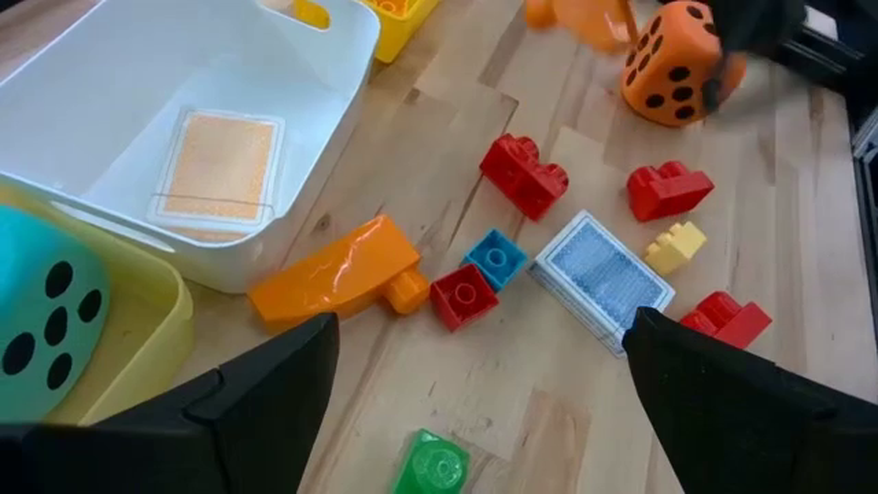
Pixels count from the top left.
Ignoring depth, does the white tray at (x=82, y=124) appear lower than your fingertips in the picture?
no
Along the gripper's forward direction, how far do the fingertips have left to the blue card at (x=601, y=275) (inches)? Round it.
8
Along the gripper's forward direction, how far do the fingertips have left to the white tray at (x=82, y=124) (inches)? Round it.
6
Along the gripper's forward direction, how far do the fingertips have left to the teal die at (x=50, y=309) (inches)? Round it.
3
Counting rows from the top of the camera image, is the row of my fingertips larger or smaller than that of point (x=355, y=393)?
smaller
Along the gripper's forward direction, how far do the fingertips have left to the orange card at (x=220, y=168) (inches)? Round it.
7
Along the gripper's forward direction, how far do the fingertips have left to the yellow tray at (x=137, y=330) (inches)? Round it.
5
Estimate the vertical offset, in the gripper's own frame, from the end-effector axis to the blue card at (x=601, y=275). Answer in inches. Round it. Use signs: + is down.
3
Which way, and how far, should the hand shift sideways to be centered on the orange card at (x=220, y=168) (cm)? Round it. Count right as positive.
-15
